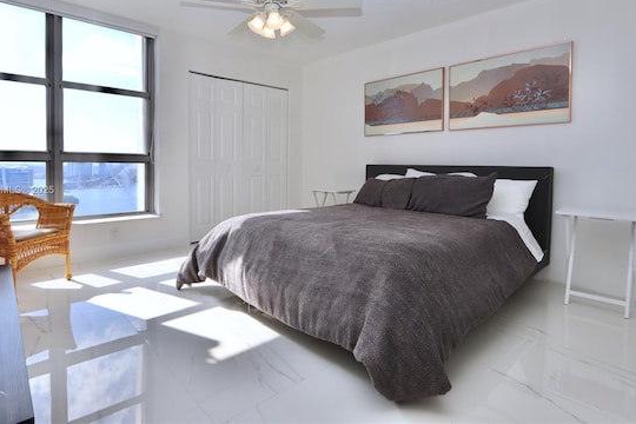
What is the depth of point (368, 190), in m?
3.535
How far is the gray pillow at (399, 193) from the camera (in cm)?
330.5
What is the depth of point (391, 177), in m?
3.801
